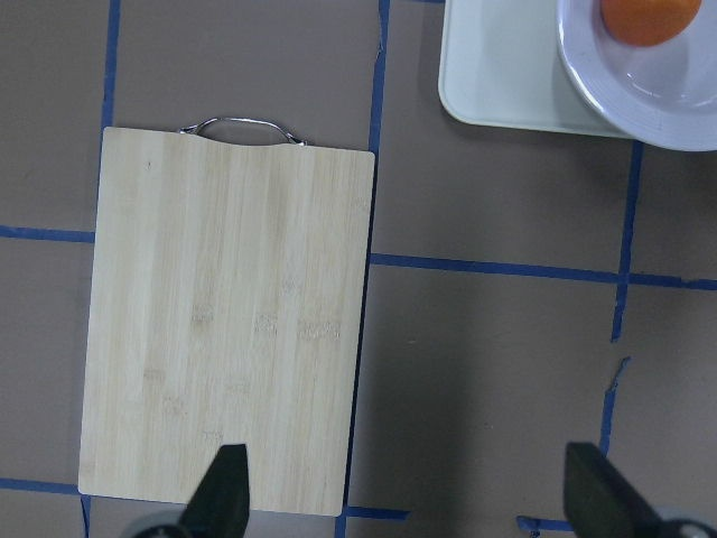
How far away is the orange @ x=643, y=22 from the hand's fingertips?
39.9 cm

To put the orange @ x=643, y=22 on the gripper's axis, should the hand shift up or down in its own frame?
up

